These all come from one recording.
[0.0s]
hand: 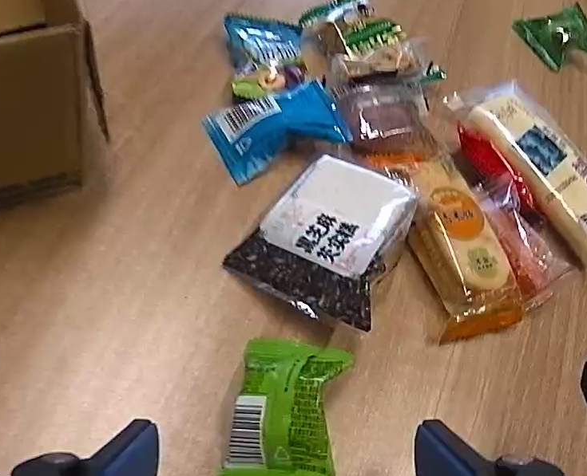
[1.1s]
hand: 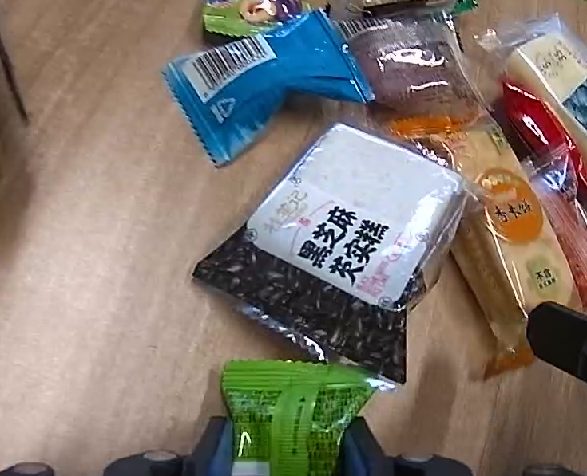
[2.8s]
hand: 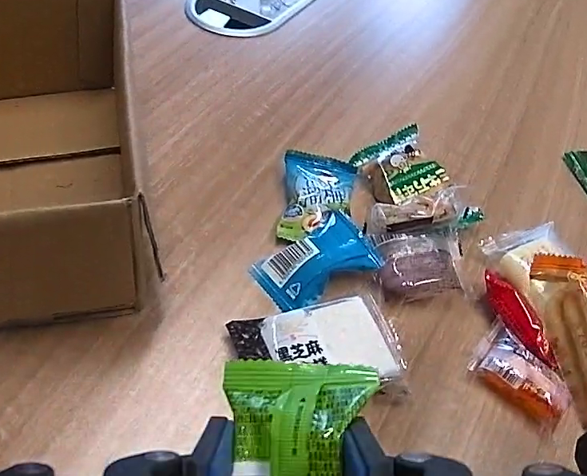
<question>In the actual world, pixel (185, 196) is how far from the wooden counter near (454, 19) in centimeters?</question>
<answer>36.4 cm</answer>
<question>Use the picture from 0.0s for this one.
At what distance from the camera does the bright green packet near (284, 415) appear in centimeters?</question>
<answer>20.7 cm</answer>
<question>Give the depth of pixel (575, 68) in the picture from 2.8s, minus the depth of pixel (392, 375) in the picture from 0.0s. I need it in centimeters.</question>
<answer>30.7 cm</answer>
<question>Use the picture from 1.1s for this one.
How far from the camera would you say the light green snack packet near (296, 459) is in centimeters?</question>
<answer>13.8 cm</answer>
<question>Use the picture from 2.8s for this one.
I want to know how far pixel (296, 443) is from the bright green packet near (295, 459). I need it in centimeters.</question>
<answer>0.4 cm</answer>
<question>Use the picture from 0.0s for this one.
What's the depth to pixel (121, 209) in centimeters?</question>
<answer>26.6 cm</answer>
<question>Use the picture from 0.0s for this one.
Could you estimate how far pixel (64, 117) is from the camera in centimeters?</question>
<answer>21.3 cm</answer>
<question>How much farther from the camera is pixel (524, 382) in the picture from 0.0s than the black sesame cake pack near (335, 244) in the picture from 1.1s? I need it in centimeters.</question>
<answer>9.1 cm</answer>
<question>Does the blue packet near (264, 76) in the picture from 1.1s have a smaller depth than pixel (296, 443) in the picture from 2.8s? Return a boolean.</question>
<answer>false</answer>
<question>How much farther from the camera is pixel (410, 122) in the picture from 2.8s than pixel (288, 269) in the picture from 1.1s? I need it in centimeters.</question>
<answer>27.5 cm</answer>
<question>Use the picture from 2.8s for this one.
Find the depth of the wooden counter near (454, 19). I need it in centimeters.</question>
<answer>56.7 cm</answer>
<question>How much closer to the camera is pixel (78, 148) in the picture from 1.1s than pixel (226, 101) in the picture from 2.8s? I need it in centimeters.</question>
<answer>24.0 cm</answer>
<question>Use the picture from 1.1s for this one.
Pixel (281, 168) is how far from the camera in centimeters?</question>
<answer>21.2 cm</answer>
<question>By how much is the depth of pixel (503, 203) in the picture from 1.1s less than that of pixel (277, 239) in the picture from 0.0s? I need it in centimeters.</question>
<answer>4.2 cm</answer>
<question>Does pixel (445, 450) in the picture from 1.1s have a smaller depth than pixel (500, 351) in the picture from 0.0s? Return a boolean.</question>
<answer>true</answer>
